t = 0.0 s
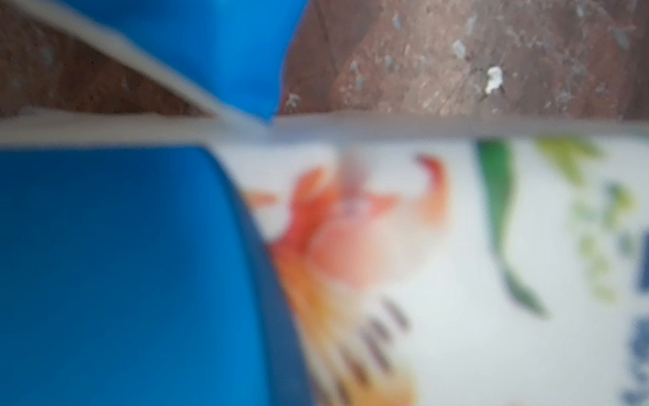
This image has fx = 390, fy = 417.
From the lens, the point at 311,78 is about 9.8 cm away.
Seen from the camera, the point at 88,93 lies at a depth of 8.1 cm.
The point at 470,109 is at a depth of 11.3 cm.
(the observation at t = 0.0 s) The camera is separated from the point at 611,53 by 12.3 cm.
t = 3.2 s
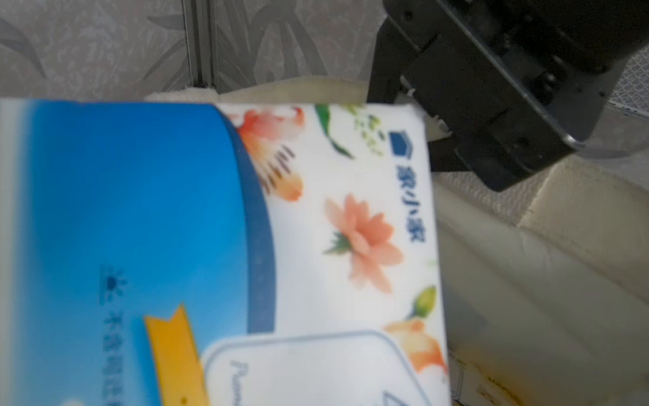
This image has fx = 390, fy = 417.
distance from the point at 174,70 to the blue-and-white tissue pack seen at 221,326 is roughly 58.0 cm
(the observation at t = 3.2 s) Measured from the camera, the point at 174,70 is 55.7 cm away.
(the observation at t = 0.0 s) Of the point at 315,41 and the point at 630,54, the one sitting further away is the point at 630,54.
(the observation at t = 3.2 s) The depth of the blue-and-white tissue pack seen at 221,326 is 5.6 cm.
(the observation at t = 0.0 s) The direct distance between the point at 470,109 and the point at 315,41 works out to 4.5 cm.
